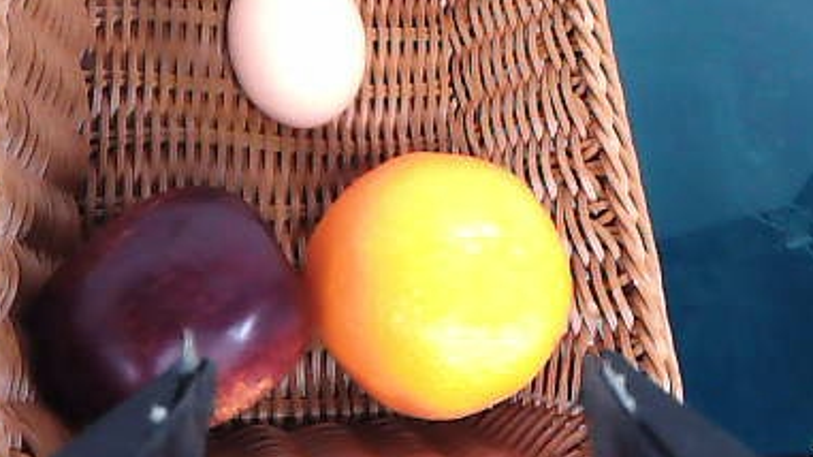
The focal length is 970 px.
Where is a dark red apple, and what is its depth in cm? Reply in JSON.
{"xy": [188, 259], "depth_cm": 23.6}
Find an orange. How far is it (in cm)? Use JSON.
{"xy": [438, 263], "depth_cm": 25.8}
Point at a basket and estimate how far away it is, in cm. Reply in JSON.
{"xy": [97, 99], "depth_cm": 30.4}
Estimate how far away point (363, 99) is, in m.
0.340
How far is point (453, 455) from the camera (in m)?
0.274
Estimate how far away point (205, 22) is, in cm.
32.8
